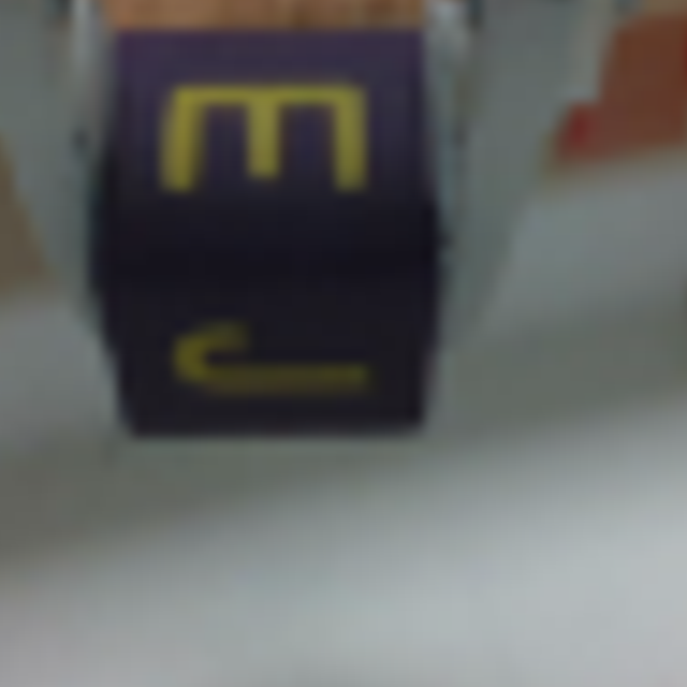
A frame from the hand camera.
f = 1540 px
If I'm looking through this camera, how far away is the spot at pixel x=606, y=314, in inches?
12.6 inches.
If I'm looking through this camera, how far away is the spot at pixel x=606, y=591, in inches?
11.1 inches.
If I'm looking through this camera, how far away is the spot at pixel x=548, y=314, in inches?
12.3 inches.
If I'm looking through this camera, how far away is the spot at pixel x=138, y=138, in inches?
6.4 inches.
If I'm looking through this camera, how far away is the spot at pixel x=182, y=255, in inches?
6.2 inches.
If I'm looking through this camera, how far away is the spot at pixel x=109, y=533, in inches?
11.0 inches.
